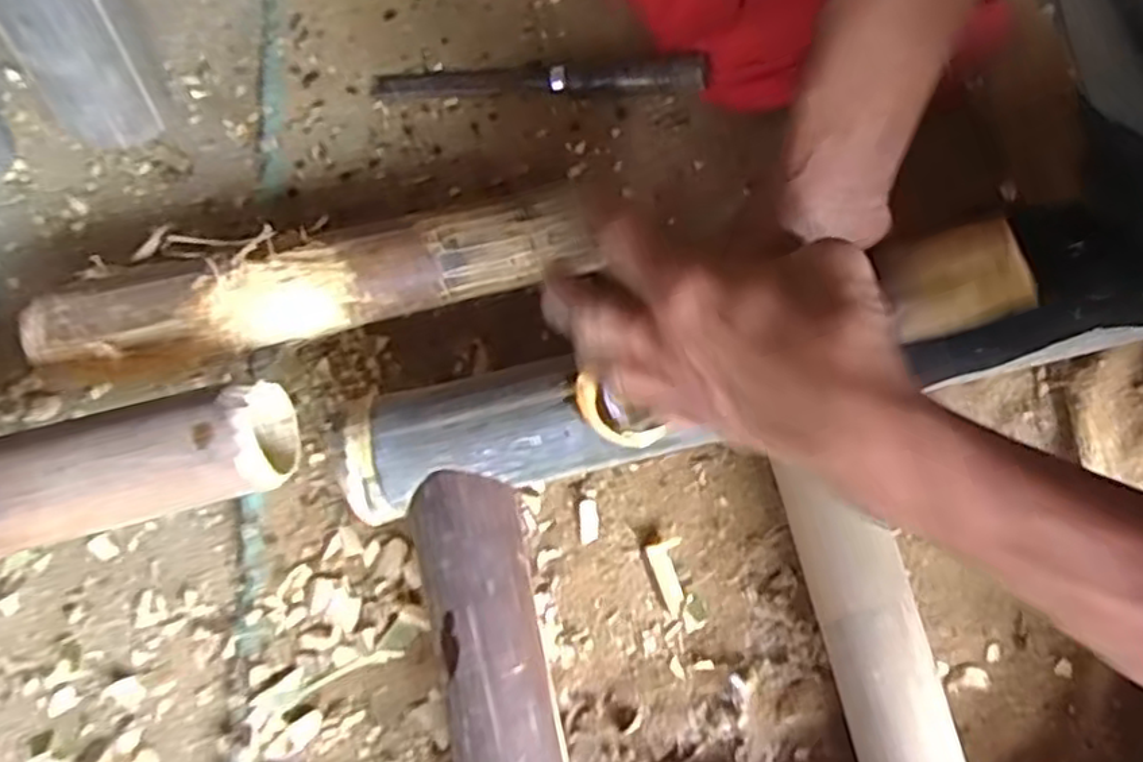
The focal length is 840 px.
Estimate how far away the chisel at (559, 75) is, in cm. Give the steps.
Opposite edges: (371, 87), (705, 72)
True span ~ 23.9 cm
Span in the image = sqrt((705 - 371)**2 + (87 - 72)**2) = 334 px
Depth = focal length * true span / span in the image = 840 * 23.9 / 334 = 60.1 cm
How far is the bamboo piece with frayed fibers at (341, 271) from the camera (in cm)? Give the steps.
Opposite edges: (22, 351), (591, 231)
True span ~ 37.6 cm
Span in the image = sqrt((591 - 22)**2 + (351 - 231)**2) = 582 px
Depth = focal length * true span / span in the image = 840 * 37.6 / 582 = 54.3 cm
